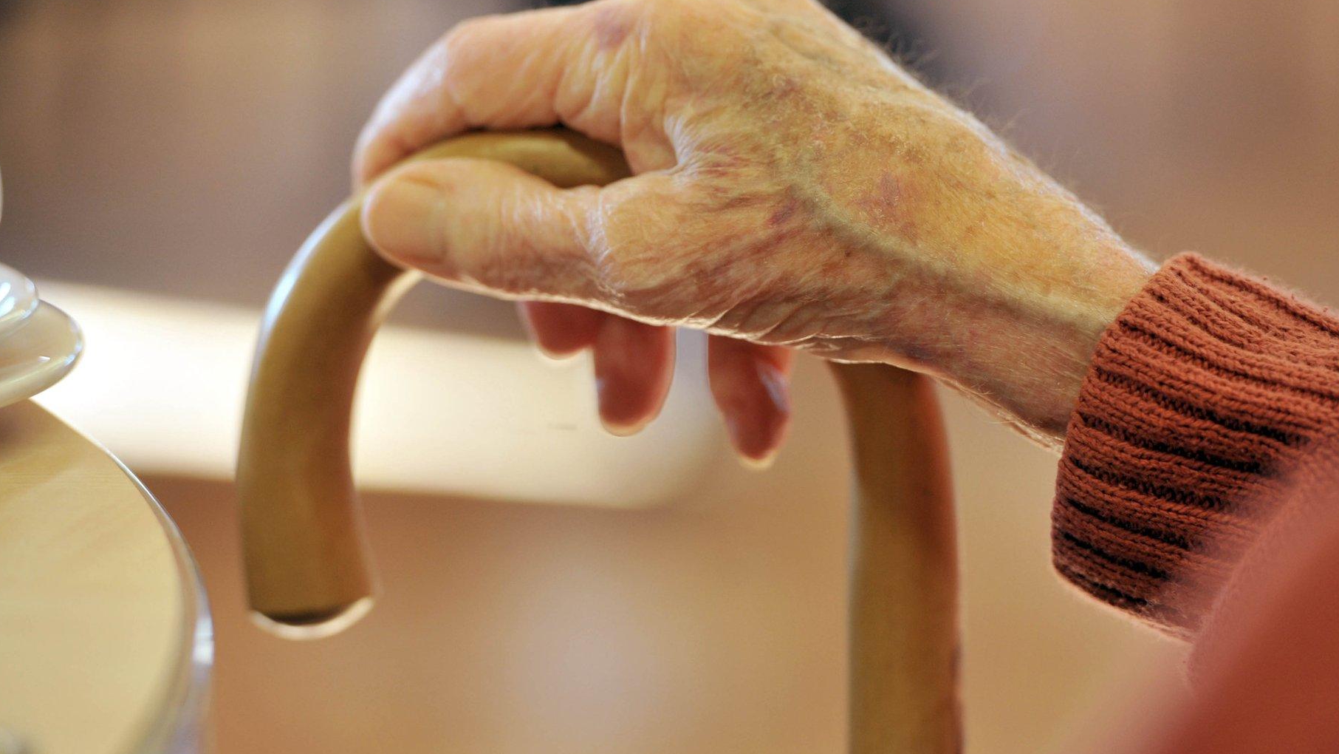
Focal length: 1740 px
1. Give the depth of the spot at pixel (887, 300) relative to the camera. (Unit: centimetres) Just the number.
29.7
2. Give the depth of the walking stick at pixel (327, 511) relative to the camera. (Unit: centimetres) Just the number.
31.3
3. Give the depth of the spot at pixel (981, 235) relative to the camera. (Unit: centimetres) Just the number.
29.7
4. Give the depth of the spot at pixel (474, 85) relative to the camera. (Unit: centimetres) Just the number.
31.6
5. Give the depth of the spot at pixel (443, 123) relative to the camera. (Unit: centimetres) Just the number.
32.3
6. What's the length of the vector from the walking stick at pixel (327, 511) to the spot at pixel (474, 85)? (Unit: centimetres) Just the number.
8.1
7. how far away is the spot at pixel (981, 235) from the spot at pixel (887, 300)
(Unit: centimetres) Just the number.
2.0
